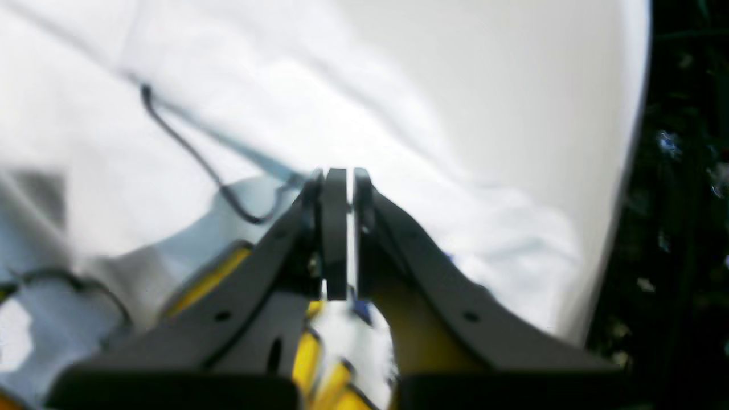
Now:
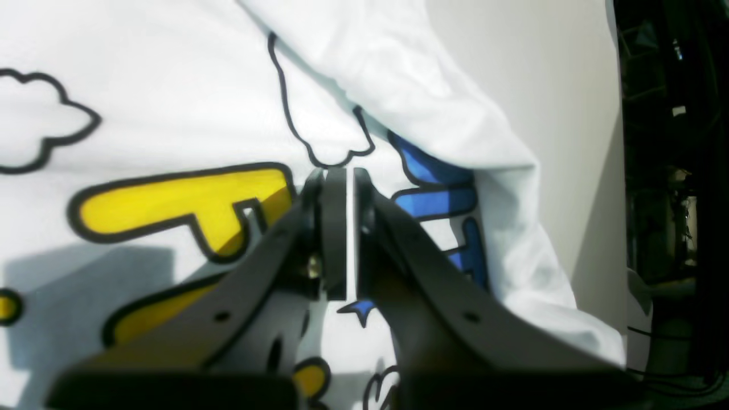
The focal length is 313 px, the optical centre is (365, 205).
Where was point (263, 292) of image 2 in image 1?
on the gripper
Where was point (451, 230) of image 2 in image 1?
hidden
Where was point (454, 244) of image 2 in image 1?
hidden
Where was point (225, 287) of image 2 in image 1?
on the gripper
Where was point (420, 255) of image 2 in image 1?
on the gripper
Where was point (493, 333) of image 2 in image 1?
on the gripper
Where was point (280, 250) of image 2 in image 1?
on the gripper
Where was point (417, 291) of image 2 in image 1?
on the gripper
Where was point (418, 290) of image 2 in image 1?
on the gripper
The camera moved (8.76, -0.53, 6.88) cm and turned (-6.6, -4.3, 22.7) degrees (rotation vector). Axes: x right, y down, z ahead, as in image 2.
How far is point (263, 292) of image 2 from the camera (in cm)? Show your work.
Match in image 1: it moves with the camera, so can't triangulate
Depth by eye ≈ 6.6 cm
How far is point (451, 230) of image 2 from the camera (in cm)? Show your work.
Match in image 1: hidden, so can't triangulate
Depth by eye ≈ 18.4 cm
